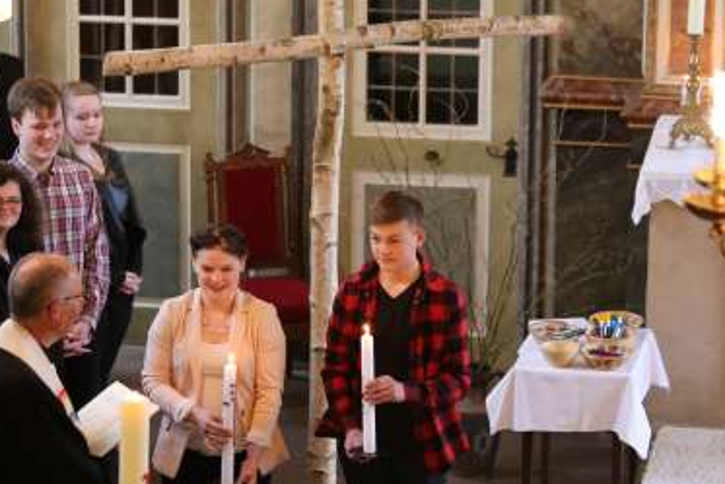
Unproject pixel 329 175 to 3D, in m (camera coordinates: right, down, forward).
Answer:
(-0.11, -0.22, 7.49)

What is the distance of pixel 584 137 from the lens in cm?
1084

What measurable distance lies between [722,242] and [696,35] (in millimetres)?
1905

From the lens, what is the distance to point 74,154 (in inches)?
340

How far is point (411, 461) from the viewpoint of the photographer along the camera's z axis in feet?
22.6

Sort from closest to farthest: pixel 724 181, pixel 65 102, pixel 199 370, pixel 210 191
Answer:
1. pixel 724 181
2. pixel 199 370
3. pixel 65 102
4. pixel 210 191

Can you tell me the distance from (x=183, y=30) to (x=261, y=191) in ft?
3.68

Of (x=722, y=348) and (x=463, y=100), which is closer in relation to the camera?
(x=722, y=348)

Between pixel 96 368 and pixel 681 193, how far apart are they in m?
2.27

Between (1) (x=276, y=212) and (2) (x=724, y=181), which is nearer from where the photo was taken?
(2) (x=724, y=181)

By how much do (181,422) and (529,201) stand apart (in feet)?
14.9

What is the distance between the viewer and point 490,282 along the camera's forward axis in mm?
11647

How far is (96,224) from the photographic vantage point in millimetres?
8414

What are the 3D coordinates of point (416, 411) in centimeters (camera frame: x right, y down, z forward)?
(16, 51, 685)

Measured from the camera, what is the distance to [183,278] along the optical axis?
12.1 meters

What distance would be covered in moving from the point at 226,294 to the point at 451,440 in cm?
88

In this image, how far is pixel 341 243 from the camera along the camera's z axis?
1178 centimetres

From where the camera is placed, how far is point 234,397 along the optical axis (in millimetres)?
7007

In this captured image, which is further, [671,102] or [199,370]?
[671,102]

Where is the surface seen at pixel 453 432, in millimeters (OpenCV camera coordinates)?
(274, 572, 6872)

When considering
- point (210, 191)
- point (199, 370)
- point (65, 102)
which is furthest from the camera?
point (210, 191)

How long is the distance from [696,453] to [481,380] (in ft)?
5.81

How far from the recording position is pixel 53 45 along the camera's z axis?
11936 millimetres
